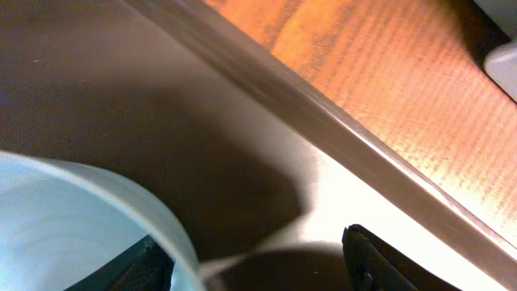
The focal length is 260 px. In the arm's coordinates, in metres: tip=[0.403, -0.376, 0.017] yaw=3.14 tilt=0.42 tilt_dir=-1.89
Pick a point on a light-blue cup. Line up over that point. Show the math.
Light-blue cup: pixel (79, 212)
Where the gripper would land: (253, 224)
Offset right in the image ≈ -0.067 m
Offset up in the image ≈ 0.008 m
Image right, in the arm's axes = (cos(yaw), sin(yaw)) = (cos(3.14), sin(3.14)) = (-1.000, 0.002)
Image up, in the arm's axes = (-sin(yaw), cos(yaw)) = (-0.002, -1.000)
Move = offset right * image right + offset up * image up = -0.067 * (-1.000, 0.002) + 0.008 * (-0.002, -1.000) = (0.067, -0.008) m
Target = tip + move = (0.403, -0.376) + (0.067, -0.008) = (0.470, -0.384) m
Distance to move = sqrt(0.067^2 + (-0.008)^2) = 0.067 m
Lined up to begin with (within 0.02 m)? 0.067 >= 0.02, so no
